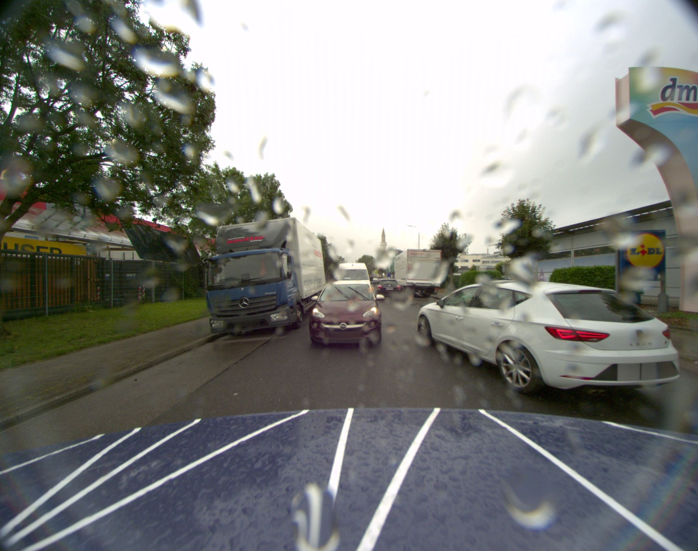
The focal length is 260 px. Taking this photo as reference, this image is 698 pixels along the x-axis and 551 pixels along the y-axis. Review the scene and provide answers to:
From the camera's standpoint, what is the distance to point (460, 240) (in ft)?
92.6

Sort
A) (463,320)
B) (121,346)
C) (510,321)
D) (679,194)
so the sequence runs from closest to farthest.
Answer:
(510,321)
(463,320)
(121,346)
(679,194)

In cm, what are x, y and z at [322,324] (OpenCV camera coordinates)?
(-58, 109, 560)

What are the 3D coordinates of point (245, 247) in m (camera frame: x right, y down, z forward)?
(-2.91, -0.78, 7.20)

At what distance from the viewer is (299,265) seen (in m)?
8.48

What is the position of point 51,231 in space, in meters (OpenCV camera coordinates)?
(-20.83, -3.07, 18.12)

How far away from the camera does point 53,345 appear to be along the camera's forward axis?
21.2 feet

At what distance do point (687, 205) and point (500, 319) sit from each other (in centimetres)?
1120

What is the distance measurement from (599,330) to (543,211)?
16.5m

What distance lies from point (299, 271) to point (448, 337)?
209 inches

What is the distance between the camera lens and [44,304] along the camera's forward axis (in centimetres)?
963

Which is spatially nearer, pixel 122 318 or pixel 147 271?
pixel 122 318

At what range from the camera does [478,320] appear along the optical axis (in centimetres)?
395

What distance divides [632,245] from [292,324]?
38.0ft

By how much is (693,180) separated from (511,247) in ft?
26.6

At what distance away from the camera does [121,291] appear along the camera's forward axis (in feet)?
48.0

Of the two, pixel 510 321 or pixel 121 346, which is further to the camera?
pixel 121 346

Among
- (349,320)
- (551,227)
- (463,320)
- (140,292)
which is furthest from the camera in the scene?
(551,227)

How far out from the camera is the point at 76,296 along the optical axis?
1127cm

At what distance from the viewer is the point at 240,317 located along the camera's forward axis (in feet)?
22.2

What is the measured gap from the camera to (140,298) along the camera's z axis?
14443 mm

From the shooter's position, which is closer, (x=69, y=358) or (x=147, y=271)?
(x=69, y=358)

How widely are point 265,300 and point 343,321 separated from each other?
93.5 inches
